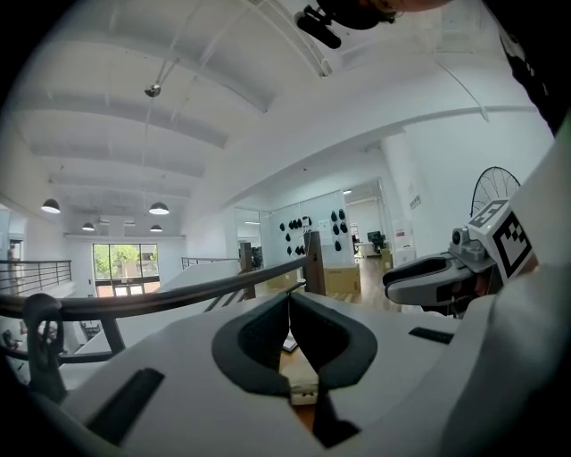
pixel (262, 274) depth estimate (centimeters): 82.4
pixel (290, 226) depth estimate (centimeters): 394.2
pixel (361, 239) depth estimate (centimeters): 576.0
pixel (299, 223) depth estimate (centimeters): 377.7
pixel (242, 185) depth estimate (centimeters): 222.9
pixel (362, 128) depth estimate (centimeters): 107.3
